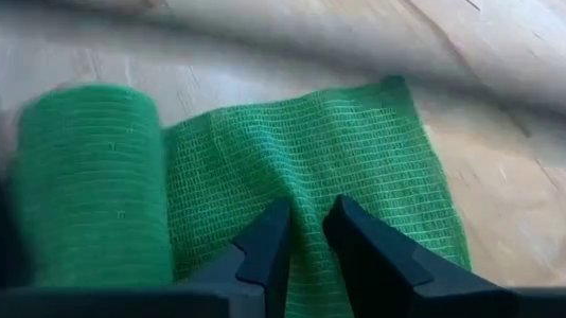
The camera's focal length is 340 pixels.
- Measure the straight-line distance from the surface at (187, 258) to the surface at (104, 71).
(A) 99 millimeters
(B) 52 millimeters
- (A)
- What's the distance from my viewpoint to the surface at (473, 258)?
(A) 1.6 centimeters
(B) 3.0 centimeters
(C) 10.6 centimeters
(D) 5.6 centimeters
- (C)
